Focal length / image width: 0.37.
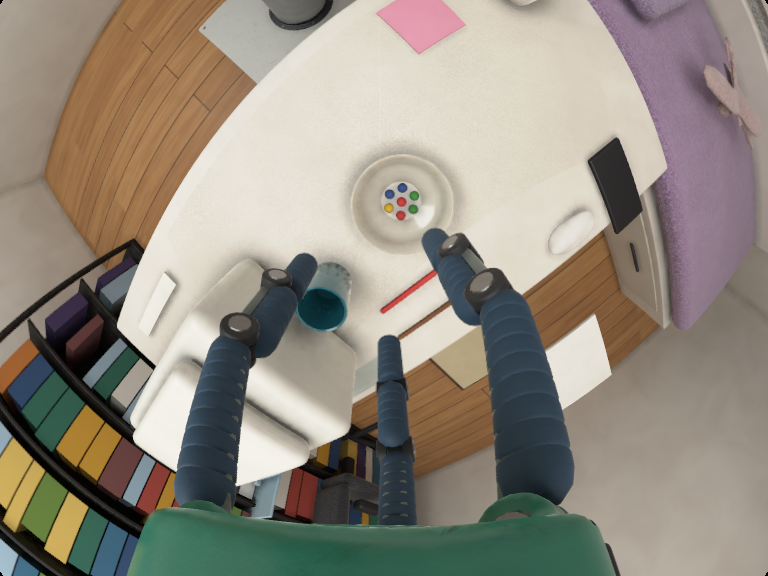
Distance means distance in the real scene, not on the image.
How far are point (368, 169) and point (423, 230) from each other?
13.4cm

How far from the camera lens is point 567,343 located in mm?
579

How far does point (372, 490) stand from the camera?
4.289 ft

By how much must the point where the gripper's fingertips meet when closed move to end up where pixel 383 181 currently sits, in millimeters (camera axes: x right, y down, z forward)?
(4, -166, 252)

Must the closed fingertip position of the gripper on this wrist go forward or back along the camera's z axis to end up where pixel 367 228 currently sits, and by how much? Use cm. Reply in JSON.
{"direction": "forward", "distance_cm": 26.5}

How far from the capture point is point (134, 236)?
116.0 cm

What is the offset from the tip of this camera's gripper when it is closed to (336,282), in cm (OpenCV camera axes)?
(-6.7, -1.2, 26.3)

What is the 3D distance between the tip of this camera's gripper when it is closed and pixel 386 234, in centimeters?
29.8

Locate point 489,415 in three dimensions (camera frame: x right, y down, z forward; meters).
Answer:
(0.749, 0.905, 1.812)

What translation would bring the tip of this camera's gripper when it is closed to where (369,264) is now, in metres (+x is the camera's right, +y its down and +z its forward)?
(-0.020, -0.044, 0.328)

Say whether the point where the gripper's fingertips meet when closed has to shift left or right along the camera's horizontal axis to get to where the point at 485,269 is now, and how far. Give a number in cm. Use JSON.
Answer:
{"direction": "right", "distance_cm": 3.8}

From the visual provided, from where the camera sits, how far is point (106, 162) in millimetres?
946

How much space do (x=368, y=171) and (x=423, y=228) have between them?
0.423 feet

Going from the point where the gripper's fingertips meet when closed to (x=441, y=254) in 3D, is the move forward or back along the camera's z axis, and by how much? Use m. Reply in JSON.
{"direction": "back", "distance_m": 0.044}

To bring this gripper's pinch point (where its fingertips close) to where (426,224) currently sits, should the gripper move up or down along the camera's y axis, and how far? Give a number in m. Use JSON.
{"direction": "up", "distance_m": 0.105}

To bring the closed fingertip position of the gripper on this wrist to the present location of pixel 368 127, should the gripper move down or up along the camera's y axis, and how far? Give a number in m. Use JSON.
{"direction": "up", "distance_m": 0.247}

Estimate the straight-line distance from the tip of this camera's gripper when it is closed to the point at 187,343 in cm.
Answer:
30.3

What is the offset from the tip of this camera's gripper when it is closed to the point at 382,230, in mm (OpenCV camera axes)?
(2, -95, 283)

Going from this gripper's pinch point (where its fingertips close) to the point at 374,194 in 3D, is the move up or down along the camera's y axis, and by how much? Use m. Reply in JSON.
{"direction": "up", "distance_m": 0.148}

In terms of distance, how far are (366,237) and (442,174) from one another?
14.4 cm
